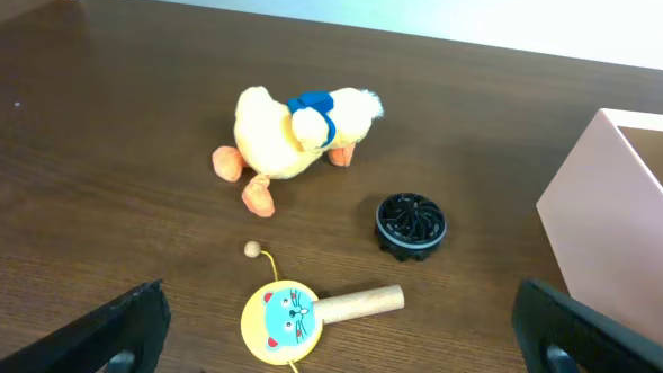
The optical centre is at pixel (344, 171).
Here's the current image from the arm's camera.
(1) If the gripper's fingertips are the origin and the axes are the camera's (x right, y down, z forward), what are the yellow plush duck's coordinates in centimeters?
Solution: [-4.1, -6.3, 18.5]
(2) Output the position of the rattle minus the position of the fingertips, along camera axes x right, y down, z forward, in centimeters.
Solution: [-3.4, 5.4, 12.6]
